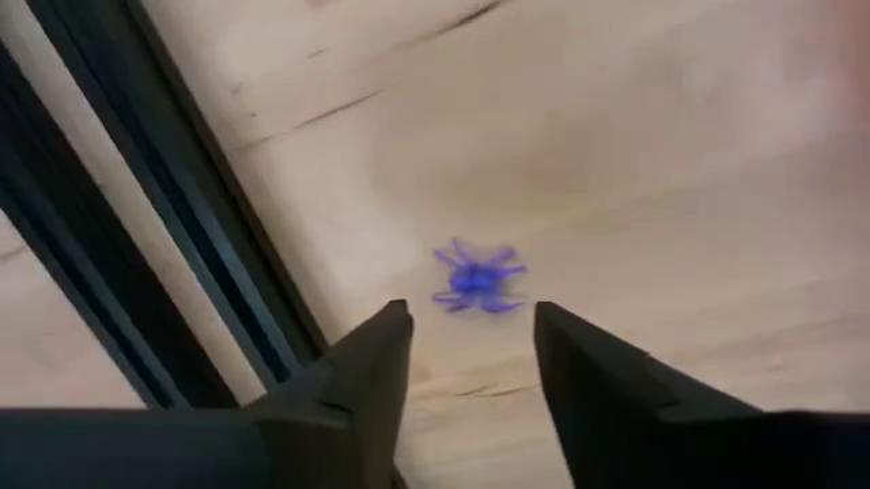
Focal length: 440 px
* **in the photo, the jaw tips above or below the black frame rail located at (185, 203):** below
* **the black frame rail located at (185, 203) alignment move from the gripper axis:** left: 9.2cm, then up: 2.1cm
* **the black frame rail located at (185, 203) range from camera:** 14.2cm
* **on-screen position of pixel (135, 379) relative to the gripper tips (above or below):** below
